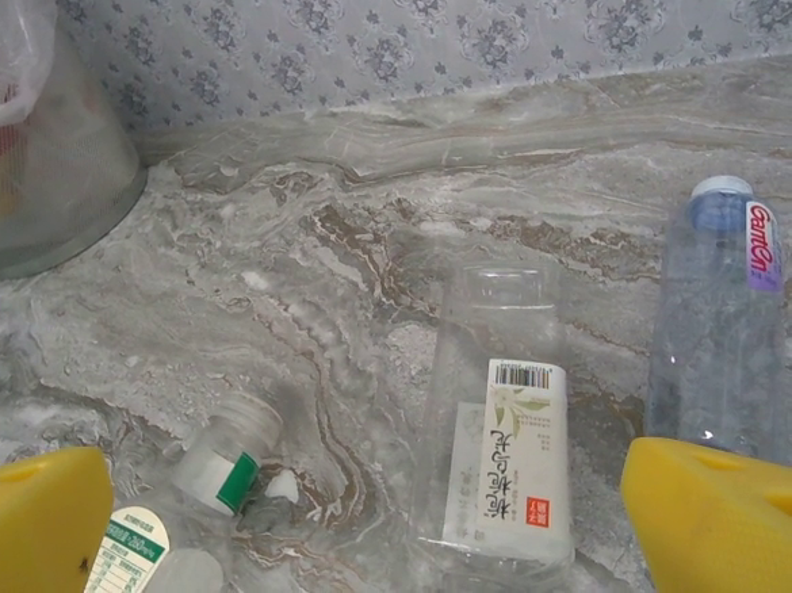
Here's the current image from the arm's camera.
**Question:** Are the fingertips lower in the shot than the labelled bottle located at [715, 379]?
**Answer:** Yes.

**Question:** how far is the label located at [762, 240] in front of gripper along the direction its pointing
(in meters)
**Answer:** Something like 0.178 meters.

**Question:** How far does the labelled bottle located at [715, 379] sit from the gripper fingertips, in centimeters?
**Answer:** approx 26.1 centimeters

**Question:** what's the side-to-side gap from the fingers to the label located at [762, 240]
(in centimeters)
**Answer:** Estimate: 20.6 centimeters right.

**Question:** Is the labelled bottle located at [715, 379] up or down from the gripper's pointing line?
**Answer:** It's down.

